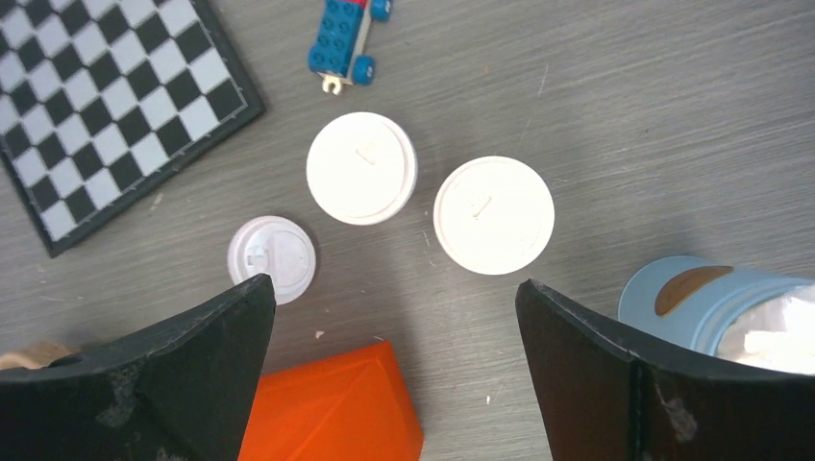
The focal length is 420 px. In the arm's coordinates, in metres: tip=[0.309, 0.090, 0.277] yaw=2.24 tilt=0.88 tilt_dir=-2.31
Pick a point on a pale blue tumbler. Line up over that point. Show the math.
Pale blue tumbler: pixel (711, 307)
Where the gripper would land: (453, 252)
Gap right in the image ≈ 0.166 m
Gap up in the image ≈ -0.027 m
Image right, in the arm's axes = (cos(yaw), sin(yaw)) = (cos(2.24), sin(2.24)) = (-0.620, 0.784)
Image up, in the arm's axes = (-sin(yaw), cos(yaw)) = (-0.784, -0.620)
Move = gap right × image right + gap up × image up = 0.166 × (-0.620, 0.784) + (-0.027) × (-0.784, -0.620) = (-0.082, 0.147) m
Goal = tip + move = (0.309, 0.090) + (-0.082, 0.147) = (0.227, 0.237) m
Length of the move = √((-0.082)² + 0.147²) = 0.168 m
Lined up already (within 0.02 m)? 0.168 ≥ 0.02, so no
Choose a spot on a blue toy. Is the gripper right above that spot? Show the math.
Blue toy: pixel (344, 38)
Where the gripper would land: (453, 252)
Gap right in the image ≈ -0.093 m
Gap up in the image ≈ 0.196 m
Image right, in the arm's axes = (cos(yaw), sin(yaw)) = (cos(2.24), sin(2.24)) = (-0.620, 0.784)
Image up, in the arm's axes = (-sin(yaw), cos(yaw)) = (-0.784, -0.620)
Move = gap right × image right + gap up × image up = -0.093 × (-0.620, 0.784) + 0.196 × (-0.784, -0.620) = (-0.096, -0.194) m
Goal = tip + move = (0.309, 0.090) + (-0.096, -0.194) = (0.213, -0.104) m
Length of the move = √((-0.096)² + (-0.194)²) = 0.216 m
Lined up (within 0.02 m)? 0.216 ≥ 0.02, so no
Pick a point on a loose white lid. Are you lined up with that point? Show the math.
Loose white lid: pixel (272, 257)
Where the gripper would land: (453, 252)
Gap right in the image ≈ -0.188 m
Gap up in the image ≈ -0.007 m
Image right, in the arm's axes = (cos(yaw), sin(yaw)) = (cos(2.24), sin(2.24)) = (-0.620, 0.784)
Image up, in the arm's axes = (-sin(yaw), cos(yaw)) = (-0.784, -0.620)
Move = gap right × image right + gap up × image up = -0.188 × (-0.620, 0.784) + (-0.007) × (-0.784, -0.620) = (0.122, -0.143) m
Goal = tip + move = (0.309, 0.090) + (0.122, -0.143) = (0.431, -0.053) m
Length of the move = √(0.122² + (-0.143)²) = 0.188 m
Lined up (within 0.02 m)? 0.188 ≥ 0.02, so no
